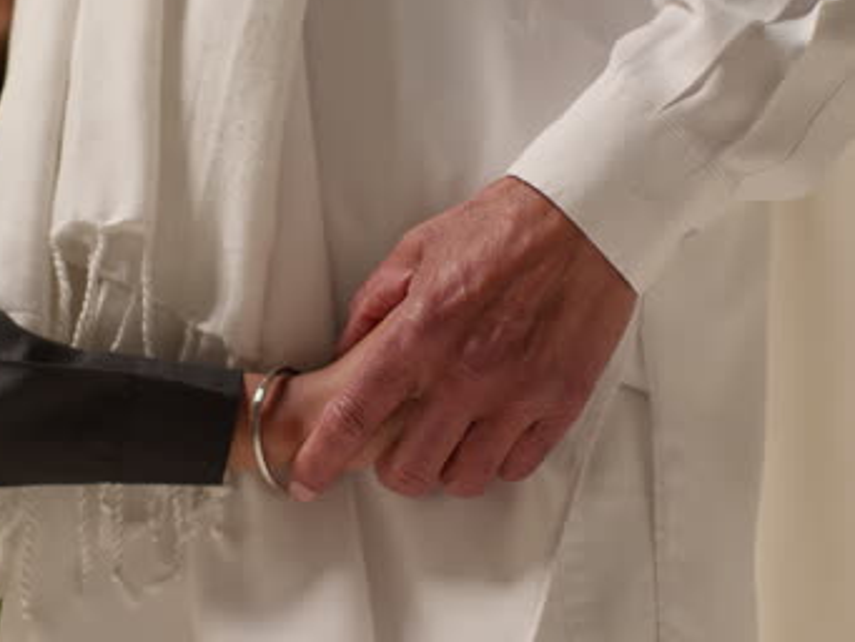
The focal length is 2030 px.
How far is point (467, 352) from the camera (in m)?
0.932
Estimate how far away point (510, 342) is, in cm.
93.2
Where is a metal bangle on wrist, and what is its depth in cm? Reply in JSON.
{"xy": [259, 422], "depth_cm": 98.0}
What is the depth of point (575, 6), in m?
1.023
